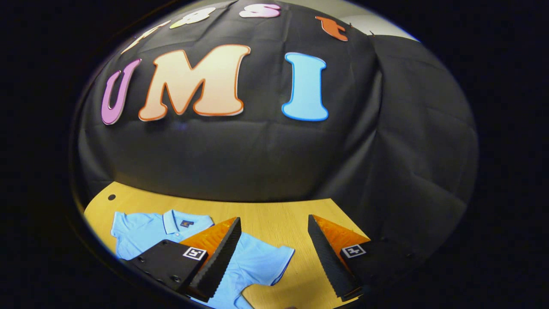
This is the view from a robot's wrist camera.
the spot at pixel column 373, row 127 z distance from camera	52 cm.
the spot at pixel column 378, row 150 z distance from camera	54 cm.
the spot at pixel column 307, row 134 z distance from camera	44 cm.
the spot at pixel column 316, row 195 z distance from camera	56 cm.
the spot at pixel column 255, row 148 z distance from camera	41 cm.
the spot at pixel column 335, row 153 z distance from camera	50 cm.
